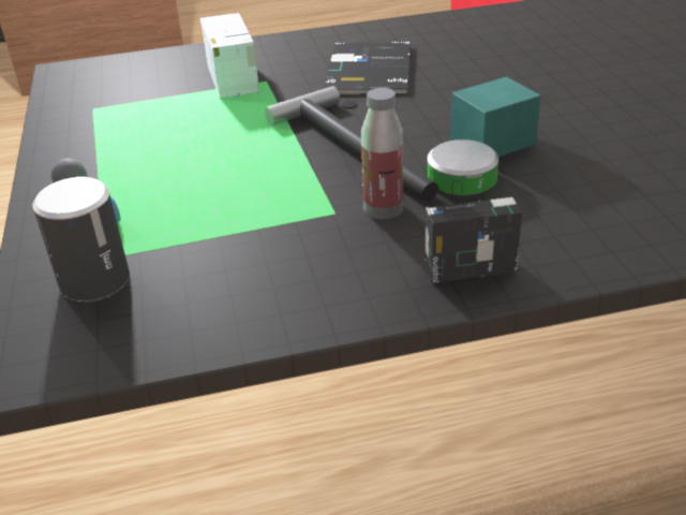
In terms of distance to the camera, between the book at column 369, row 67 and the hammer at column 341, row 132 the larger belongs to the book.
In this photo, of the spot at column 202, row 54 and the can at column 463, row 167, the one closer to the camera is the can at column 463, row 167.
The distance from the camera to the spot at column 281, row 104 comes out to one hundred fourteen centimetres.
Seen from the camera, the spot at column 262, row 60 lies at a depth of one hundred thirty-four centimetres.
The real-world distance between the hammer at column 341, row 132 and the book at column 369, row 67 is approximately twenty-four centimetres.
